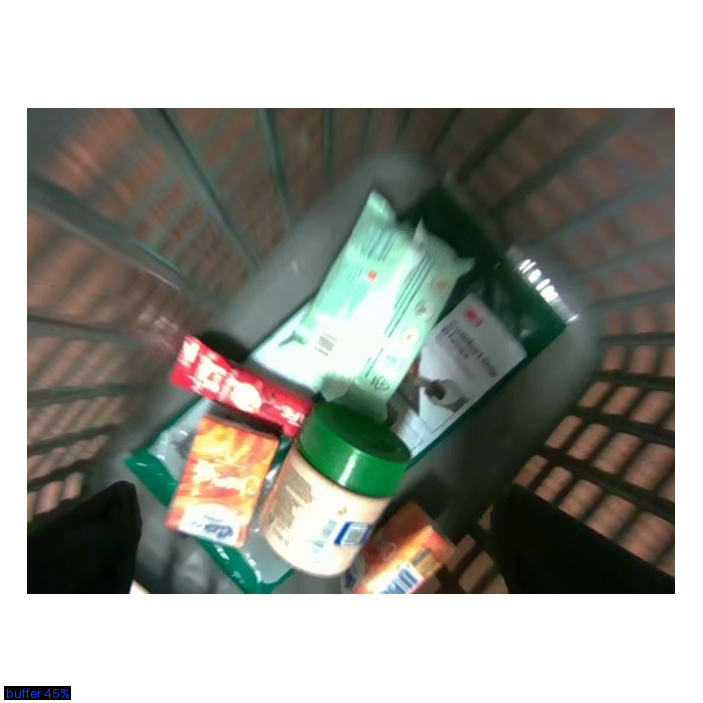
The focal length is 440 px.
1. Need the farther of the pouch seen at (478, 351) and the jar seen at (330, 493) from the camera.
I think the pouch.
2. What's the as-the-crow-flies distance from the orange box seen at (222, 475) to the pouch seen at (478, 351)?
They're about 19.5 centimeters apart.
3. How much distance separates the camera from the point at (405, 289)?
29.4 centimeters or so.
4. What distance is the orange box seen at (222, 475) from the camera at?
The camera is 26.6 centimeters from the orange box seen at (222, 475).
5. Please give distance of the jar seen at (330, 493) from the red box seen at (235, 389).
They're about 9.6 centimeters apart.
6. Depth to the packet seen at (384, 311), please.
About 29.3 centimeters.
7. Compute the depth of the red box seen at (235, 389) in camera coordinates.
It's 28.5 centimeters away.
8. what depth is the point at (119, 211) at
Maybe 13.2 centimeters.
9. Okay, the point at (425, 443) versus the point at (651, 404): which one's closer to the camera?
The point at (651, 404), by the look of it.
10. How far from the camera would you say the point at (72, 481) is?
Roughly 26.8 centimeters from the viewpoint.
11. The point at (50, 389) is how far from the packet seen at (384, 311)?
Estimated: 19.5 centimeters.
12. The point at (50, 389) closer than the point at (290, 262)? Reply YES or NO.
YES.
